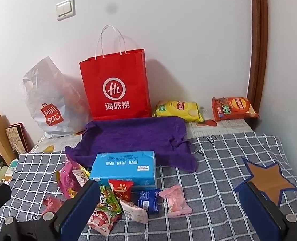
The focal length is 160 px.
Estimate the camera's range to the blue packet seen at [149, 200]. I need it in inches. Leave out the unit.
12.9
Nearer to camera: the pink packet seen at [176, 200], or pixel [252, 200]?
pixel [252, 200]
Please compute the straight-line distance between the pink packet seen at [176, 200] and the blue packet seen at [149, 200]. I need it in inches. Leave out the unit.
2.3
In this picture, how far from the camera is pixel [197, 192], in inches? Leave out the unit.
13.4
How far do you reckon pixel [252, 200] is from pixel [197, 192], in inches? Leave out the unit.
11.6
